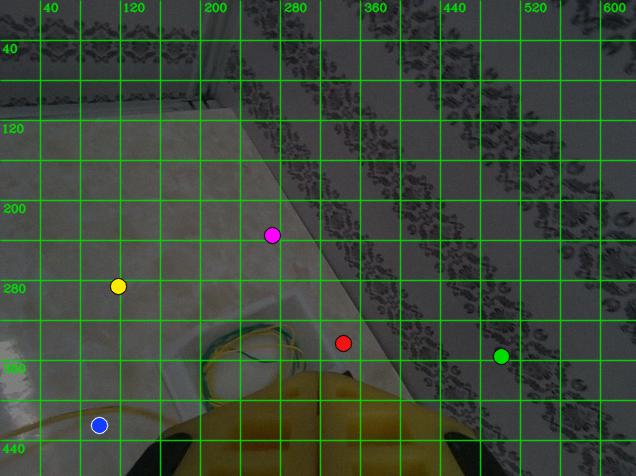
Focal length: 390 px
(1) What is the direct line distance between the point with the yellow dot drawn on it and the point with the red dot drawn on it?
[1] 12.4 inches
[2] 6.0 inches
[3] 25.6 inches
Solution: 1
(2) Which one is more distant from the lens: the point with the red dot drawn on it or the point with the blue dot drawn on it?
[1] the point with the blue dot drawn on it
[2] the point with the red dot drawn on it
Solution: 2
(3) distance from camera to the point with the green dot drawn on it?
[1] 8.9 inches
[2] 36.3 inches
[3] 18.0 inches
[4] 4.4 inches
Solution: 3
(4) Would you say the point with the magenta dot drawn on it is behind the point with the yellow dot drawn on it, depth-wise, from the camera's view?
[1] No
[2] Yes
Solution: 2
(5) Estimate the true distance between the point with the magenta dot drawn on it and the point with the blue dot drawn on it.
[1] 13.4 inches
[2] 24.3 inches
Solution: 1
